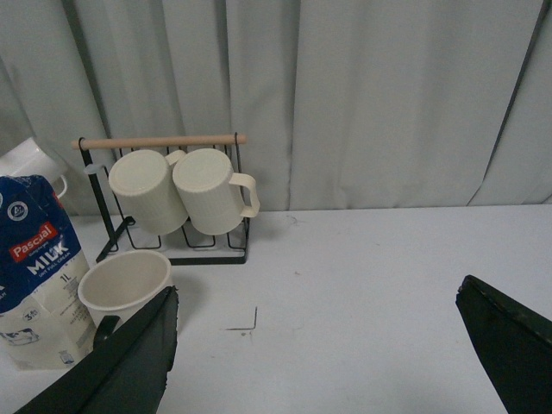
How deep is the cup at (208, 183) relative to the fingertips, in the gripper's pointing direction? (Unit: mm) Reply in plain English.
302 millimetres or so.
How much does the wrist need to advance for the fingertips to be even with the small white mug at (123, 282)? (Unit: mm) Reply in plain English.
239 millimetres more.
Does the small white mug at (123, 282) lie on the left-hand or right-hand side of the gripper? Reply in plain English.
Easy: left.
Give the lateral move that would center the gripper on the cup at (208, 183). (Unit: mm) Reply in plain English.
Something like 92 millimetres to the left.
